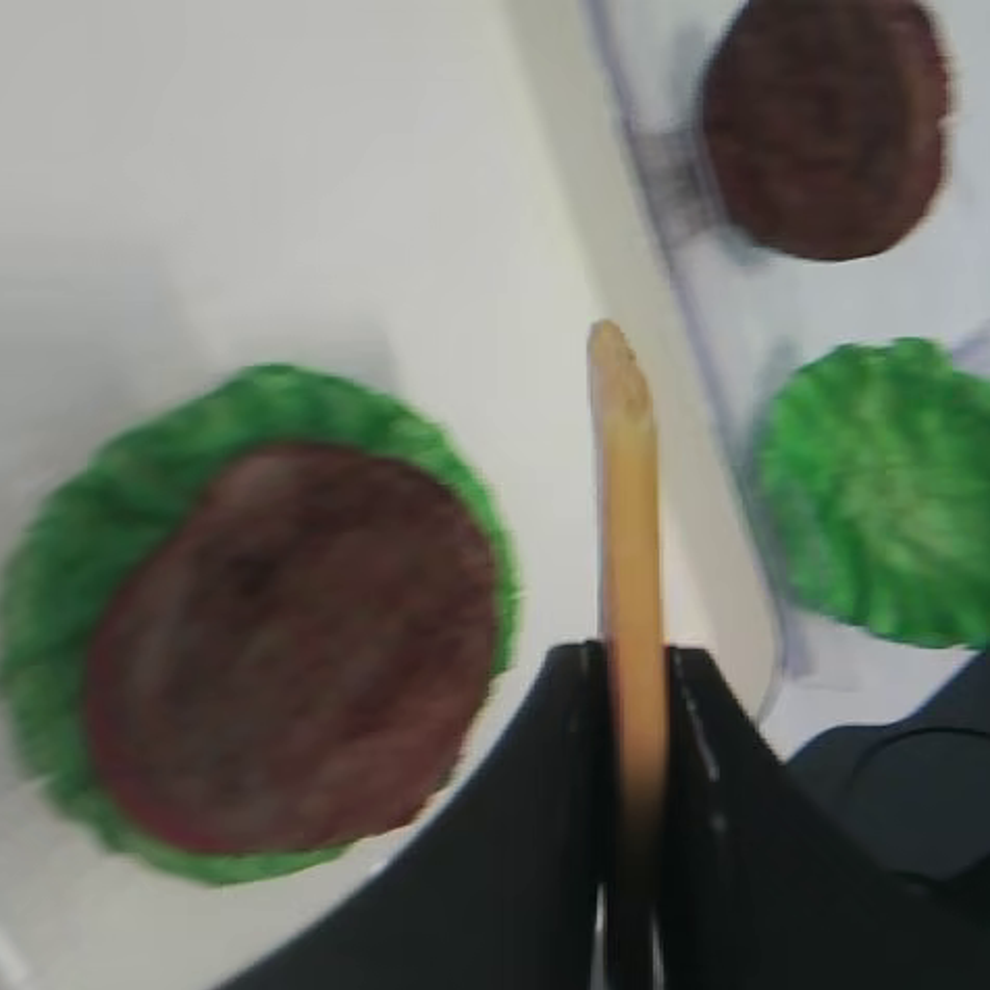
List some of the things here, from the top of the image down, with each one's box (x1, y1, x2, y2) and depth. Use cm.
brown burger patty: [701, 0, 950, 260]; 31.0 cm
brown burger patty: [85, 443, 499, 855]; 22.6 cm

